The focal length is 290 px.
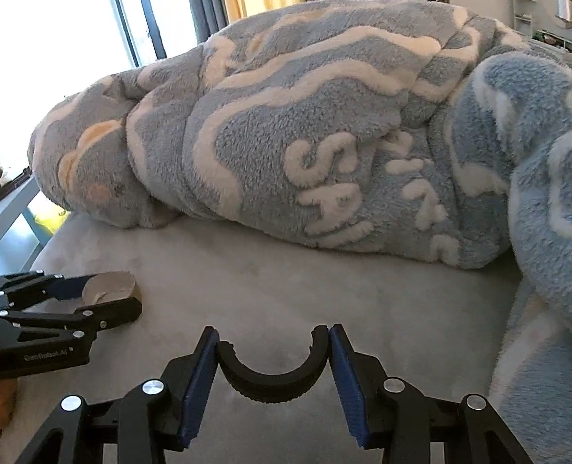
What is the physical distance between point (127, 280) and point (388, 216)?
0.205m

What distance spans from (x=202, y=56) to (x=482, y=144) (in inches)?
9.41

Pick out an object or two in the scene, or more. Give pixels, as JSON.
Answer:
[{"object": "desk", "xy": [16, 203]}]

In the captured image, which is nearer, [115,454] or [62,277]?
[115,454]

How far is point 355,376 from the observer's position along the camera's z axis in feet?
0.264

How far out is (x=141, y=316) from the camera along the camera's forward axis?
0.186 m

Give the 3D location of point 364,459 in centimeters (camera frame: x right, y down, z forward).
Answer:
(4.0, 10.7, 10.2)

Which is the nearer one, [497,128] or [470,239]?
[497,128]

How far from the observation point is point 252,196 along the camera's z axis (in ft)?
0.640

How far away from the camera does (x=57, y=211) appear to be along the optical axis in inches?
38.66

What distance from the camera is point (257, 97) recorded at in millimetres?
194

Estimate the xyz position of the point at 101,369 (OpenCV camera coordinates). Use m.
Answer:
(-0.125, 0.091, 0.150)

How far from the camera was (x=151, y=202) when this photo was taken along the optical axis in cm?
25.5

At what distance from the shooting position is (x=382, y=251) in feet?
0.669

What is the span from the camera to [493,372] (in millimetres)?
121

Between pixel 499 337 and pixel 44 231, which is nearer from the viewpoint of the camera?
pixel 499 337

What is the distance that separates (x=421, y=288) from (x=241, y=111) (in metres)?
0.177

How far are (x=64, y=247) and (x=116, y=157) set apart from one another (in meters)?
0.134
